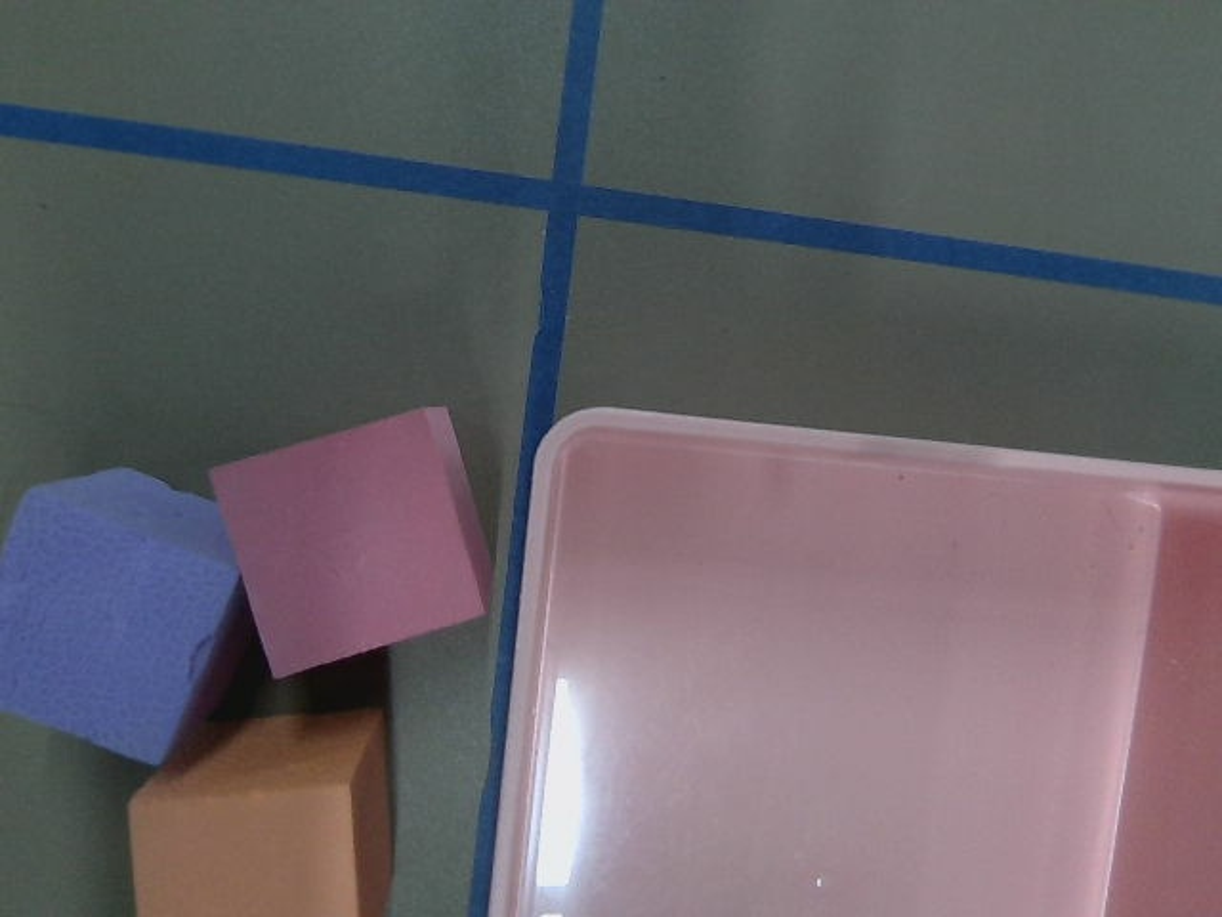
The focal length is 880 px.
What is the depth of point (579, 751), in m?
0.31
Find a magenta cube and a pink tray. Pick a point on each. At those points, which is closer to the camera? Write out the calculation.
Magenta cube: pixel (354, 524), depth ≈ 23.8 cm
Pink tray: pixel (846, 677), depth ≈ 31.4 cm
Depths: 23.8 < 31.4
Closer to the camera: magenta cube
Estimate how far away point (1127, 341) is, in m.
0.32
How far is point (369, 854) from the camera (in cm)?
26.9
